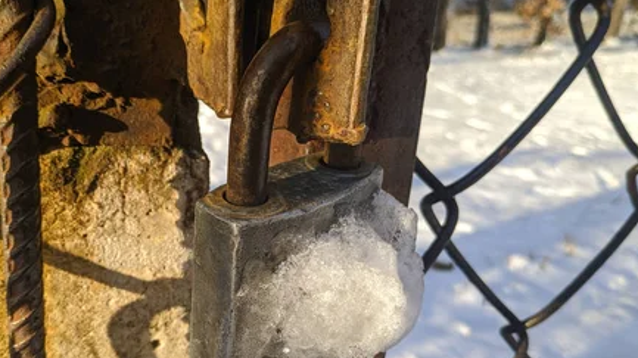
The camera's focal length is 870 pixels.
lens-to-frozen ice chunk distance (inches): 8.1
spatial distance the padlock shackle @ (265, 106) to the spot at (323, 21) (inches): 0.9
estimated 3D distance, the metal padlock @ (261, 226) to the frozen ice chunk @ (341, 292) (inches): 1.3
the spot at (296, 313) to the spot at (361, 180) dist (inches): 1.4
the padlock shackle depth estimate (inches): 7.1
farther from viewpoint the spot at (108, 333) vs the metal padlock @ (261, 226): spot at (108, 333)
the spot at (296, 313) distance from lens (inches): 7.8
